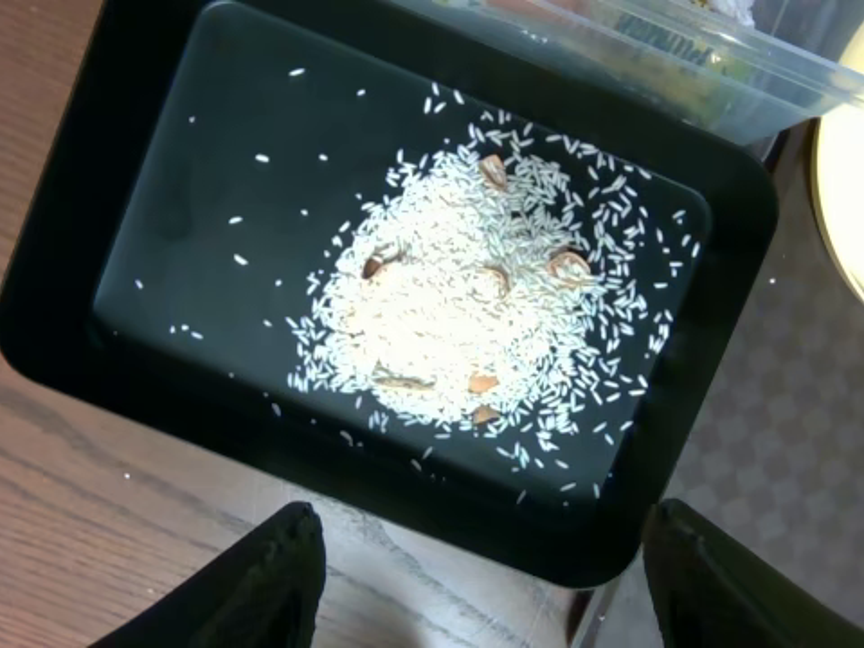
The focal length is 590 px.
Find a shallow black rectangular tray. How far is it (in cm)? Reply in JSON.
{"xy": [125, 371], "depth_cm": 26.1}
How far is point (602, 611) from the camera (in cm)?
27.3
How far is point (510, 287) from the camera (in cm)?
26.1
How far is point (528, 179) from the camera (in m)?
0.260
